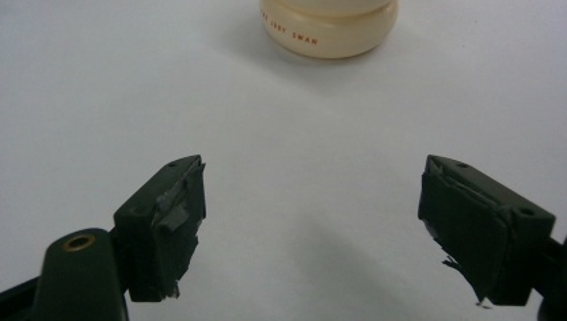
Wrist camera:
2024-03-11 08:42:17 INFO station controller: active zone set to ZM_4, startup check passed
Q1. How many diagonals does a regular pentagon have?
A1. A regular pentagon has five diagonals.

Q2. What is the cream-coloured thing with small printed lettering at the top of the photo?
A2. It looks like the lower part of a smooth, rounded container, but it is cut off so its exact kind is unclear.

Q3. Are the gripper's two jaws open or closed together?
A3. Open

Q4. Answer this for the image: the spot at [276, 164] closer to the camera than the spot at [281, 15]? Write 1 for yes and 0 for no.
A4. 1

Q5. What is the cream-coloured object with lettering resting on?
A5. It is resting on a plain, whitish surface.

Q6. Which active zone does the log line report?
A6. ZM_4

